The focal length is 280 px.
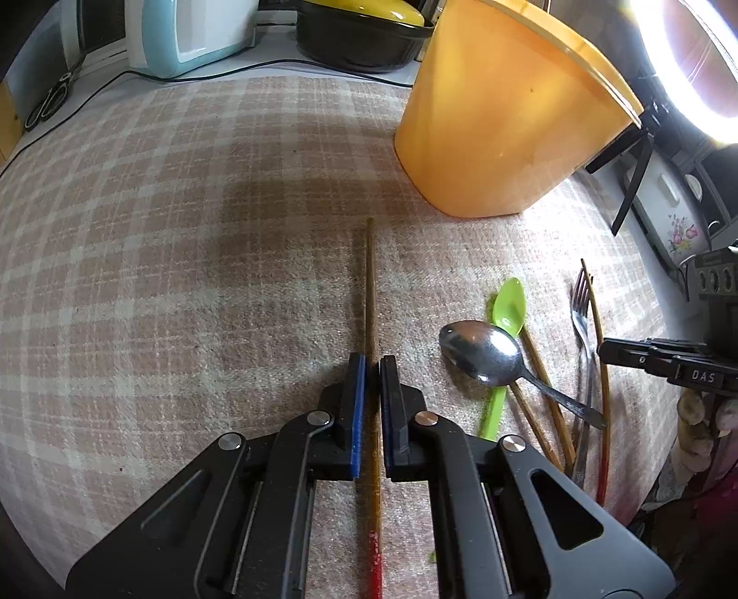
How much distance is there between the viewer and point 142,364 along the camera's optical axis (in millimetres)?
98

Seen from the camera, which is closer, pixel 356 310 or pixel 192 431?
pixel 192 431

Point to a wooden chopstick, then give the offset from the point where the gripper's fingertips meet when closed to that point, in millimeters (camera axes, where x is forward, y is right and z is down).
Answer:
[370,286], offset (15, 0, -38)

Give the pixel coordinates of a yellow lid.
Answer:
(373,8)

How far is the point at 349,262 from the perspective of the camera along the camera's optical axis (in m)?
0.149

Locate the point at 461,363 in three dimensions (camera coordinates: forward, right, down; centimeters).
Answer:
(14.0, 4.8, 3.7)

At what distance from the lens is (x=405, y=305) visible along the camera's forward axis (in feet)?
0.489

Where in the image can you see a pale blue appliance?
(189, 32)

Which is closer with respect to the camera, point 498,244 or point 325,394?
point 325,394

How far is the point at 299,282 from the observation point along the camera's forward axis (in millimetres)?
137

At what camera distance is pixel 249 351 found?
118 millimetres

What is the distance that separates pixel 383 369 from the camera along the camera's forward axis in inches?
4.25

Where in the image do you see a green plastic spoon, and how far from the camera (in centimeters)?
[509, 306], 16.1 centimeters

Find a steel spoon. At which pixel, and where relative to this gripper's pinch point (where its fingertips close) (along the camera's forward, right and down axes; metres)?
(485, 352), offset (0.007, 0.060, -0.004)

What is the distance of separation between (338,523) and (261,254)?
0.446ft

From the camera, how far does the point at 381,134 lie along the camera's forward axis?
0.202m

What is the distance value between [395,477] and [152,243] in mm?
157

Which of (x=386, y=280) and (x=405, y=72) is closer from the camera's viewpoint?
(x=386, y=280)

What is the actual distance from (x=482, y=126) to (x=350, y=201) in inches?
3.47

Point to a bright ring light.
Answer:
[692, 60]

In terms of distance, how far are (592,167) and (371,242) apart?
45.0cm

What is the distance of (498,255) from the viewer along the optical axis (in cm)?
18.5

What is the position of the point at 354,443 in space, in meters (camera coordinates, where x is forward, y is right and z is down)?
(0.071, -0.004, 0.042)
